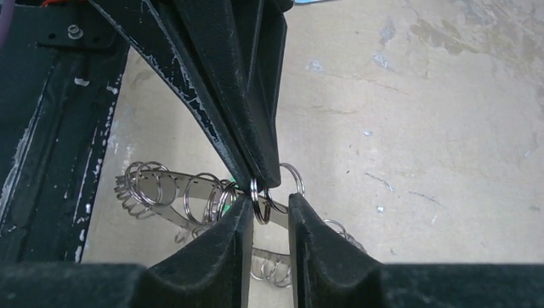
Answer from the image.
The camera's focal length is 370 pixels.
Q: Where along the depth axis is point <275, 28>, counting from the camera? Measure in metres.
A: Approximately 0.164 metres
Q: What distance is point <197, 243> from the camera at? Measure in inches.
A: Approximately 3.6 inches
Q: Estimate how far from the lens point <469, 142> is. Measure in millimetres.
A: Approximately 336 millimetres
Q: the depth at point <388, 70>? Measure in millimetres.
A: Approximately 365 millimetres
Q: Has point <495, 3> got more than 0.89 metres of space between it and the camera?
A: No
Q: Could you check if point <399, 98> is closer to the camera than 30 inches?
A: Yes
